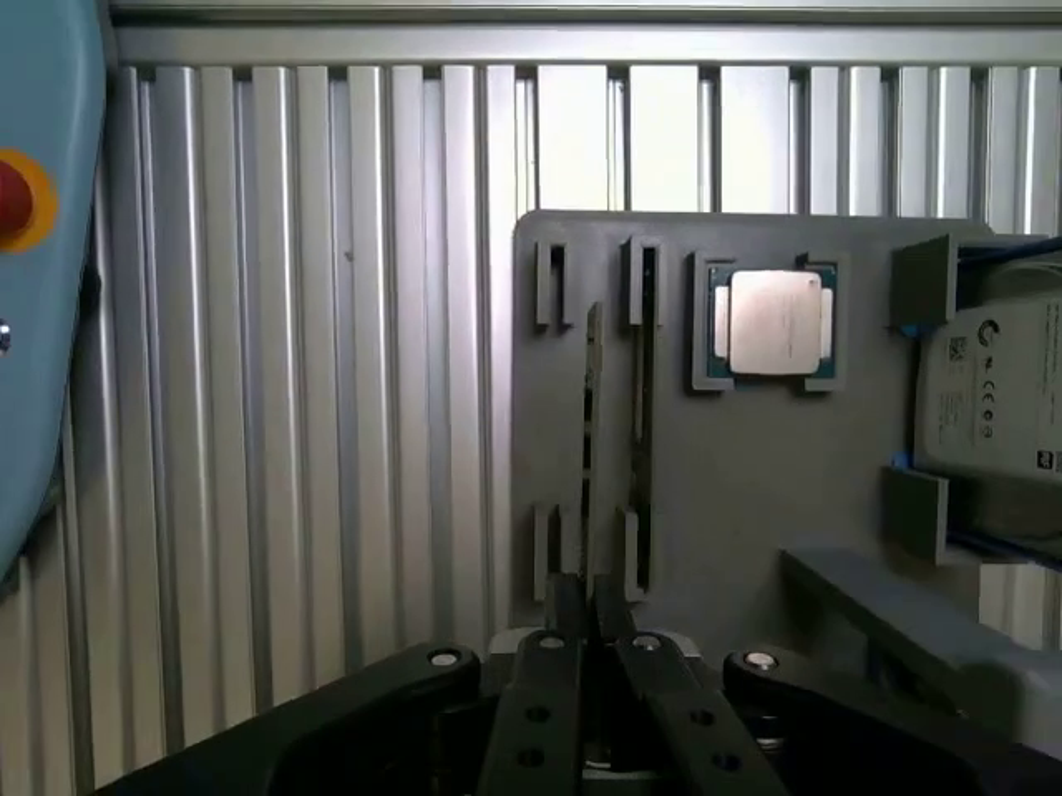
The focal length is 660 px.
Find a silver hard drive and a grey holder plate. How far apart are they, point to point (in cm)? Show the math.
Silver hard drive: pixel (996, 390), depth: about 22.8 cm
Grey holder plate: pixel (730, 496), depth: about 27.6 cm
Difference across the image: about 9.1 cm
Depth difference = 27.6 - 22.8 = 4.8 cm
Distance = sqrt(difference across the image^2 + depth difference^2) = sqrt(9.1^2 + 4.8^2) = 10.3 cm
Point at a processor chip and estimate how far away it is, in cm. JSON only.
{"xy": [775, 320], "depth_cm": 26.0}
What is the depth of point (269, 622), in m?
0.28
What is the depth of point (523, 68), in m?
0.28
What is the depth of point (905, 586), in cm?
22.9
